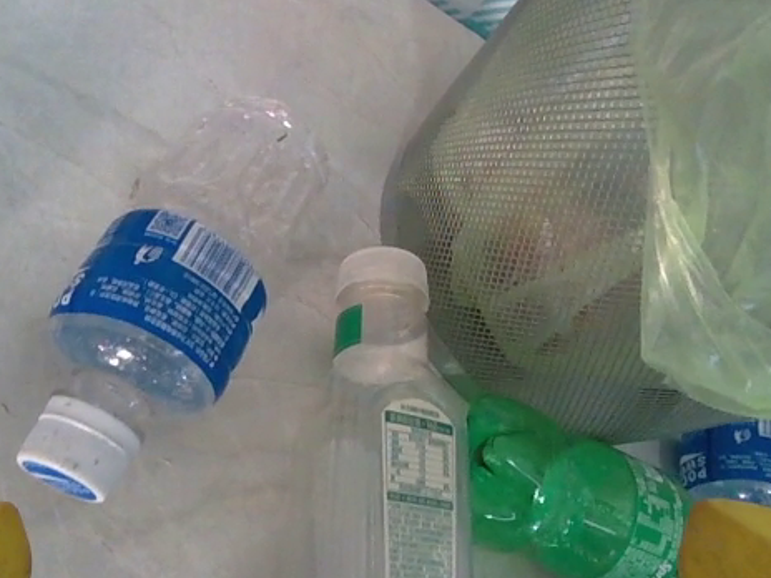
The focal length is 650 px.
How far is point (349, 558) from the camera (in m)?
0.211
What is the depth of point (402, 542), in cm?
21.0
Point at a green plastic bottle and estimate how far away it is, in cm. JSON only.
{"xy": [592, 512], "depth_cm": 25.7}
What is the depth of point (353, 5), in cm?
41.3
